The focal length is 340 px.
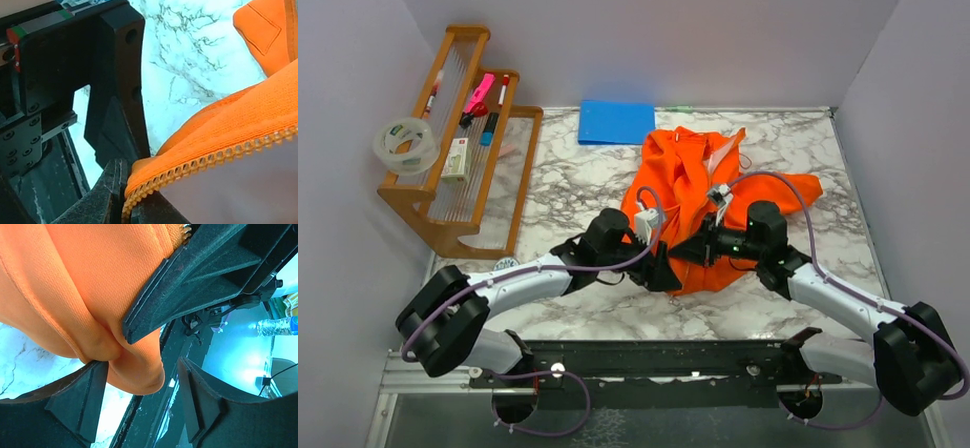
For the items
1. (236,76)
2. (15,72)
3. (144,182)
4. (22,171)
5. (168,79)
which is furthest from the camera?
(168,79)

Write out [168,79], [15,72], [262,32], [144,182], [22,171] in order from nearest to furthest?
1. [144,182]
2. [15,72]
3. [22,171]
4. [262,32]
5. [168,79]

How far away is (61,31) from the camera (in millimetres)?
145

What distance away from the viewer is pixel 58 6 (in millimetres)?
153

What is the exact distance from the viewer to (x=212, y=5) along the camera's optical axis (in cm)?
36.1

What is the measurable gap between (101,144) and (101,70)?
53 mm

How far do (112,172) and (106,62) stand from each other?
6.1cm

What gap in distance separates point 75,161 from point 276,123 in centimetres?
35.6

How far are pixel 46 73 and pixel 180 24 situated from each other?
0.826 ft

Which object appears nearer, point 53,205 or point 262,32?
point 262,32

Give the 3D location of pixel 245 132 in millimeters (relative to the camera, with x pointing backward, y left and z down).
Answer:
(-92, -26, 5)

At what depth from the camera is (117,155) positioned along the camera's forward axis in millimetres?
197

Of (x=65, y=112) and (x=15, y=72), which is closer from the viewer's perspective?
(x=15, y=72)

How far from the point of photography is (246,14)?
0.274 metres

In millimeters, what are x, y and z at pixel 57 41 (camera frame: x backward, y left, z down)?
(-148, 39, -30)

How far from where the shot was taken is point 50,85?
0.164m

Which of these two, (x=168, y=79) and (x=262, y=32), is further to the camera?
(x=168, y=79)

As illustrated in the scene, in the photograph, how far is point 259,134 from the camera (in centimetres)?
8.9

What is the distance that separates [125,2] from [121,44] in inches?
0.85

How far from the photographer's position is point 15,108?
0.174 m

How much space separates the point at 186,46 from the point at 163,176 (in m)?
0.284

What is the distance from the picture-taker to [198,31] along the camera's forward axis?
36.0cm

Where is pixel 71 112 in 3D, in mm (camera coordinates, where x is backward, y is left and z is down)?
(-223, 50, 1)
